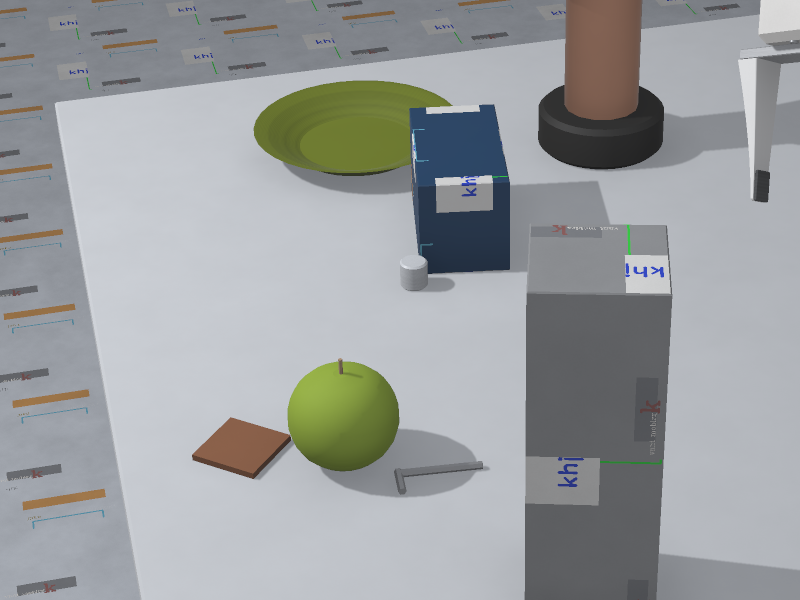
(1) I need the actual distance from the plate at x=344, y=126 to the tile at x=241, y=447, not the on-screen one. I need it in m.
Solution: 0.45 m
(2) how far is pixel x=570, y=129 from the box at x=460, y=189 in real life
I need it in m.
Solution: 0.19 m
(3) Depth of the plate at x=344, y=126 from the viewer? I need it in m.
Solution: 1.57 m
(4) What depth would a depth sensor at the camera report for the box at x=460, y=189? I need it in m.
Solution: 1.33 m
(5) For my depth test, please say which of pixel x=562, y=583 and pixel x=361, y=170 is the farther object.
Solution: pixel x=361, y=170
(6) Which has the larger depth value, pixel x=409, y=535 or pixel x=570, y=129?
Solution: pixel x=570, y=129
